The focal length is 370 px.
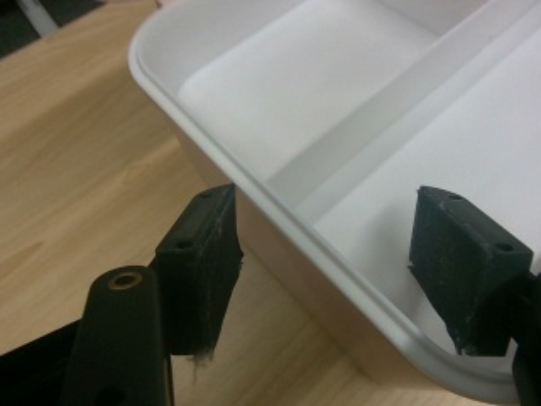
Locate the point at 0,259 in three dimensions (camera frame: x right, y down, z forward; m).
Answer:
(-0.173, 0.037, 0.245)

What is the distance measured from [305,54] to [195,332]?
20.8cm

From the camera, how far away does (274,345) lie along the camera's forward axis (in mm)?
199

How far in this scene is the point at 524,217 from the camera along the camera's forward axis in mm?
155

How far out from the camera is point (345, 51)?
23.8 centimetres

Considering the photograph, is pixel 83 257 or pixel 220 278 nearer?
pixel 220 278

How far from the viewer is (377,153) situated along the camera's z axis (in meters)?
0.183

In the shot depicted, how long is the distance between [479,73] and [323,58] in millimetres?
94

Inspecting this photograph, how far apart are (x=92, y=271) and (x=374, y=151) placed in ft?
0.602

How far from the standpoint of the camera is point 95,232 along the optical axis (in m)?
0.246

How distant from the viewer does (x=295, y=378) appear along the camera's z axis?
0.190m

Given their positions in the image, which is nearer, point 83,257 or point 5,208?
point 83,257

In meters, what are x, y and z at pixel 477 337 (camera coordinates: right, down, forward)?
(0.044, 0.028, 0.074)

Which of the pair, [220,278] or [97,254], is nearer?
[220,278]

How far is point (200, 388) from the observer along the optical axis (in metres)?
0.194

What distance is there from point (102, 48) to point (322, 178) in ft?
0.868

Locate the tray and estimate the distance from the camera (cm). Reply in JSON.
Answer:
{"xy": [442, 109], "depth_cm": 19.3}

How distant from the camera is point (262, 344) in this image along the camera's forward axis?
0.200 m
